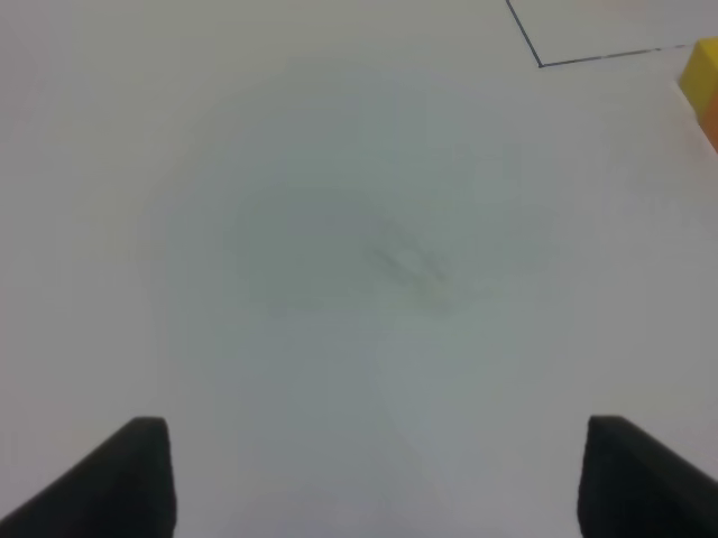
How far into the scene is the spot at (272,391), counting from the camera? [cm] 36 cm
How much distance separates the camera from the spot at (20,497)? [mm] 335 mm
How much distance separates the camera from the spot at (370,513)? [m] 0.32 m
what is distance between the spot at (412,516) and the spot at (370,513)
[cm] 2 cm
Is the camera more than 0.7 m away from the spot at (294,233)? no
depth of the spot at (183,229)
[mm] 426 mm
